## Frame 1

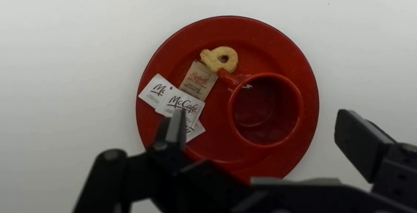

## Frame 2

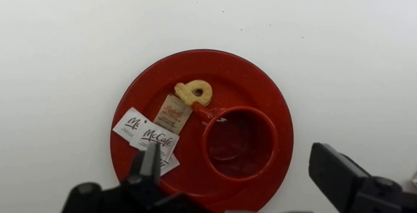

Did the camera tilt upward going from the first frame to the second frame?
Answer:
yes
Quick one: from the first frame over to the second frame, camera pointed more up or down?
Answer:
up
